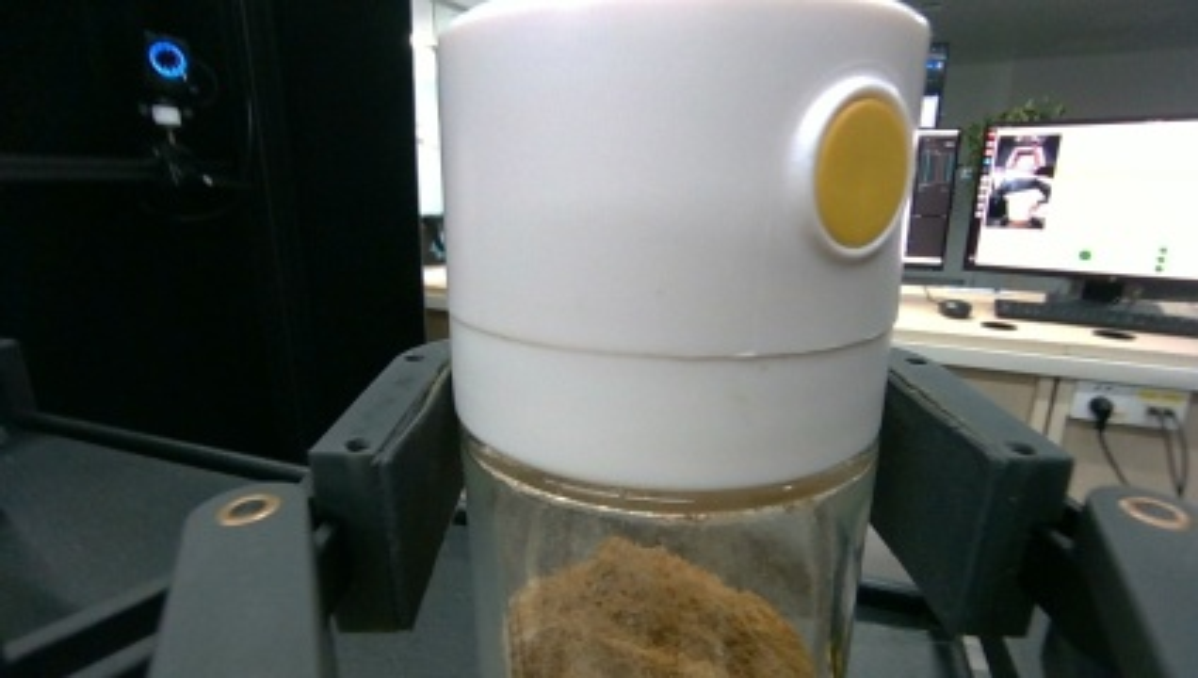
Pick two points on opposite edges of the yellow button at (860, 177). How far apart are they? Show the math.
True size ≈ 1.4 cm
Endpoints: (852, 247), (871, 96)
Size in pixels = √((871 − 852)² + (247 − 96)²) = 152 px
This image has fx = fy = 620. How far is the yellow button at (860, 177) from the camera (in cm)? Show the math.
Depth = focal length × true size ÷ size in pixels = 620 × 1.4 ÷ 152 = 5.7 cm
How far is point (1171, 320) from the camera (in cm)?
116.6
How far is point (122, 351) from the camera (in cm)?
106.8
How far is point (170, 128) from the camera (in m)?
1.03
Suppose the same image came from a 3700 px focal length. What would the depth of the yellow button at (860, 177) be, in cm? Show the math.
Depth = focal length × true size ÷ size in pixels = 3700 × 1.4 ÷ 152 = 34.1 cm
